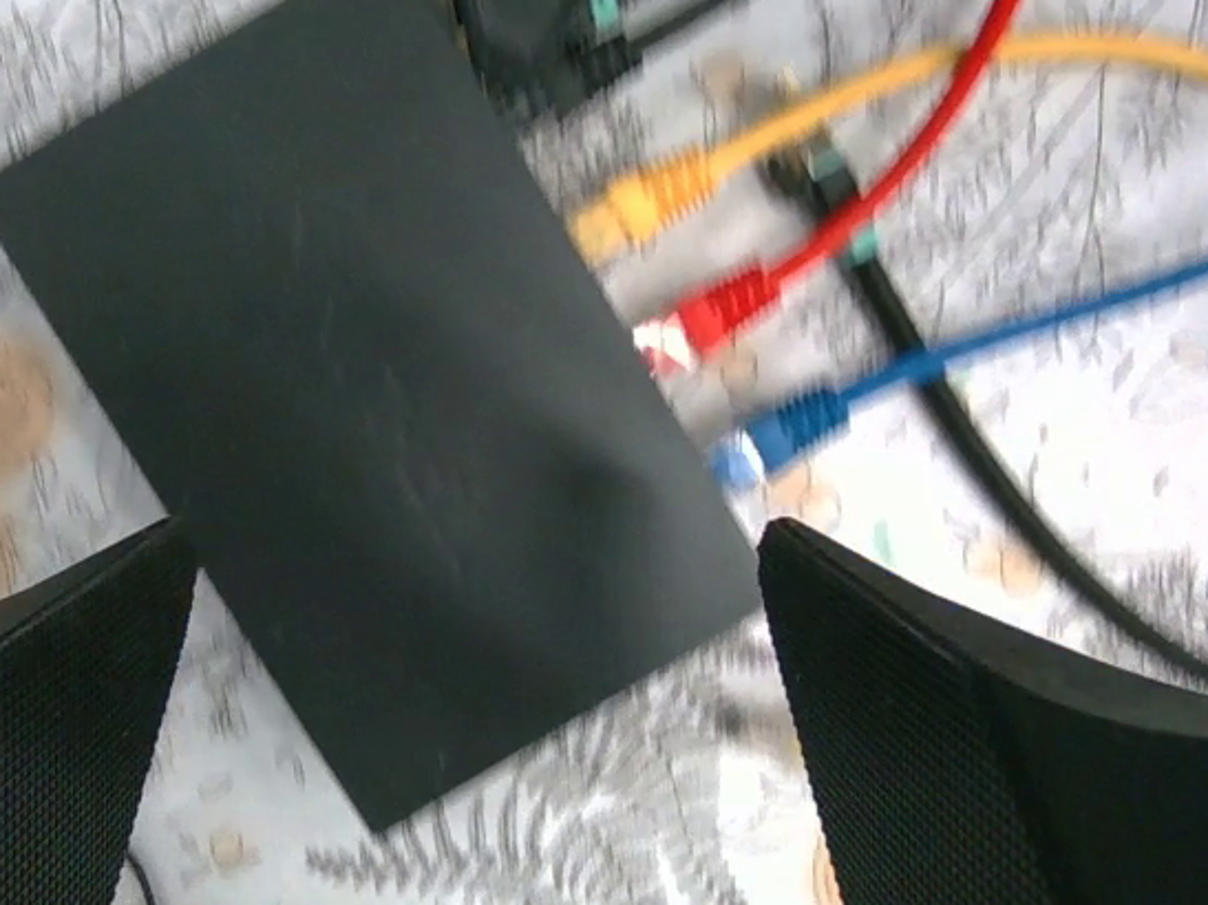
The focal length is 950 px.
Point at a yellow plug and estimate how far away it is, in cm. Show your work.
Location: (650, 199)
Endpoints: (573, 239), (715, 168)
Size in pixels = √((715 - 573)² + (239 - 168)²) = 159 px
Physical size ≈ 3.4 cm
Depth = focal length · physical size / size in pixels = 950 · 3.4 / 159 = 20.3 cm
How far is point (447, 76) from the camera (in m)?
0.189
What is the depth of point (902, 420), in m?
0.222
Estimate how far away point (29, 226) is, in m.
0.188
